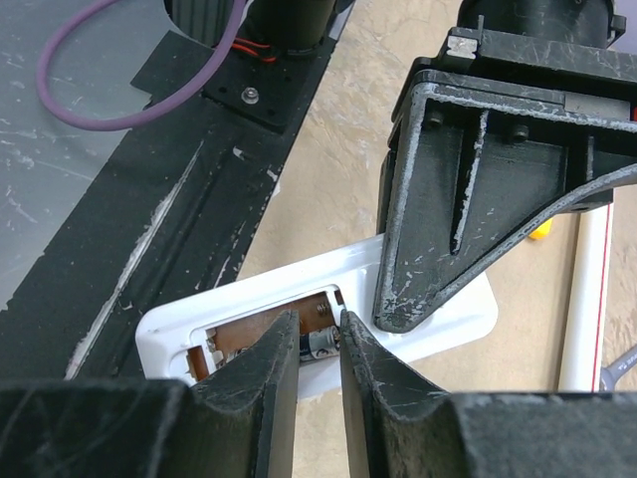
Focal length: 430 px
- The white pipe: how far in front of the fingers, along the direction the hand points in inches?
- ~4.8 inches.
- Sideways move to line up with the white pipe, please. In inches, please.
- Right: 8.2 inches.
